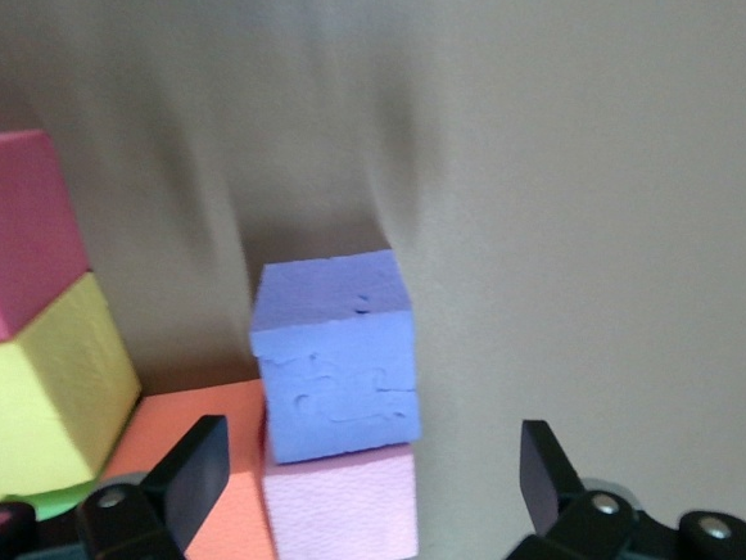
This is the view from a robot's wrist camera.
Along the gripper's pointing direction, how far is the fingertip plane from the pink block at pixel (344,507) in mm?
22 mm
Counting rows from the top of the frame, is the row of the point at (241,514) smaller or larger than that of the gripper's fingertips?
Larger
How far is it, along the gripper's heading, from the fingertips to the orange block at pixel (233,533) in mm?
25 mm
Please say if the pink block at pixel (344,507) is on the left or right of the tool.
Left
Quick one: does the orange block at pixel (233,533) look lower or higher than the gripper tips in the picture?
Lower
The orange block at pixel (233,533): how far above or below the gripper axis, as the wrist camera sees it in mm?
Down by 48 mm
